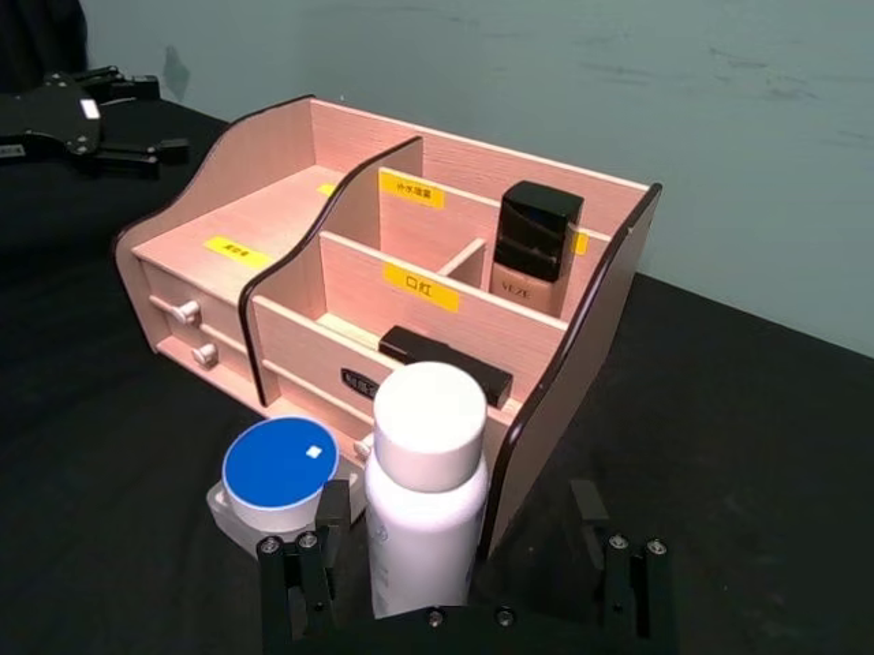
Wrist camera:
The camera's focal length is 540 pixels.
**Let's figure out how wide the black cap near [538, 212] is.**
3.5cm

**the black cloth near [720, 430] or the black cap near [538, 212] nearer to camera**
the black cap

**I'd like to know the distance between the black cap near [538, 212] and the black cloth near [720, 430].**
20.1cm

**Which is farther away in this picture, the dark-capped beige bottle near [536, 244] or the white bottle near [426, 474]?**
the dark-capped beige bottle

